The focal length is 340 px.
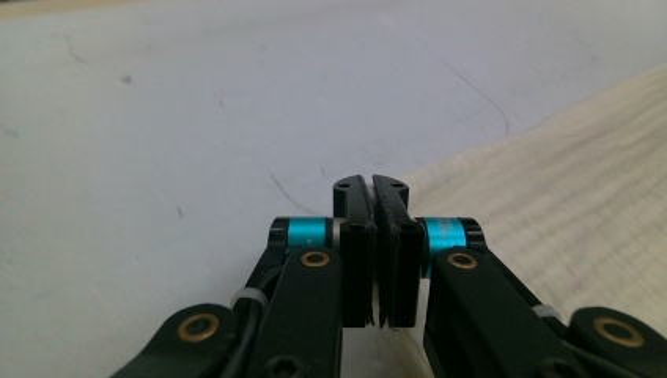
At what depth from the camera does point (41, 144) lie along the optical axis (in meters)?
0.160

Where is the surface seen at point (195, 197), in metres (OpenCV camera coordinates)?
(-0.061, 0.004, 0.149)

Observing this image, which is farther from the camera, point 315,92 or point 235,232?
point 315,92

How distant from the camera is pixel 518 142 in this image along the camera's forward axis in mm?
193

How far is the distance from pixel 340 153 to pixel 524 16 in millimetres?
244

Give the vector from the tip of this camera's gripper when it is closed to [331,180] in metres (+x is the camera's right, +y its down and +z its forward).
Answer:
(-0.011, -0.012, 0.049)

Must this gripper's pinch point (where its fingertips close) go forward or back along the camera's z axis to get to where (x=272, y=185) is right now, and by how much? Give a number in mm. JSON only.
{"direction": "forward", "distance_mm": 44}

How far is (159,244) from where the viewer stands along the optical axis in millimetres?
134

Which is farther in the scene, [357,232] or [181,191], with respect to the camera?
[181,191]

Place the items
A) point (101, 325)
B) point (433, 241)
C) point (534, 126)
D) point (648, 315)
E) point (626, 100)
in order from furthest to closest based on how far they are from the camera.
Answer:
point (626, 100), point (534, 126), point (648, 315), point (101, 325), point (433, 241)

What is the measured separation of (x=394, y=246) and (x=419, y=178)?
97mm

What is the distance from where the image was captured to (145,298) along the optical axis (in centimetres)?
12.1

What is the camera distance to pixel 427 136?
188 millimetres

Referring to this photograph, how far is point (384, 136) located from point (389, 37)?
0.107m

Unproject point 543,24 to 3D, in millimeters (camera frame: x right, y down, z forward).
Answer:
(180, -141, 290)

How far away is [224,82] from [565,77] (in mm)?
233

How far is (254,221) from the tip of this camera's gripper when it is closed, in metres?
0.054

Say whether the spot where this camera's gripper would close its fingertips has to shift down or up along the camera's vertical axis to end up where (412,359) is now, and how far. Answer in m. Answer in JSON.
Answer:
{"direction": "down", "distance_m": 0.050}

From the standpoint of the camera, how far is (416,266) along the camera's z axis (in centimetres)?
7.8

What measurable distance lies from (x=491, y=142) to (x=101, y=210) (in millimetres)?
195

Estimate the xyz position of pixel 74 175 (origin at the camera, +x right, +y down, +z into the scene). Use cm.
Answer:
(-11.6, -0.6, 15.1)

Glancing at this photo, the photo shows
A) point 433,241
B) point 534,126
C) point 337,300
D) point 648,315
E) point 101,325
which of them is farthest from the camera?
point 534,126

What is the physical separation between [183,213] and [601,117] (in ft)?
0.823

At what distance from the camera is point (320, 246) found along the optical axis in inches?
3.31

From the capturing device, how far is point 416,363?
0.113 meters

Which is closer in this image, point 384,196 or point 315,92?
point 384,196

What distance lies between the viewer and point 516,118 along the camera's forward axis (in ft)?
0.673
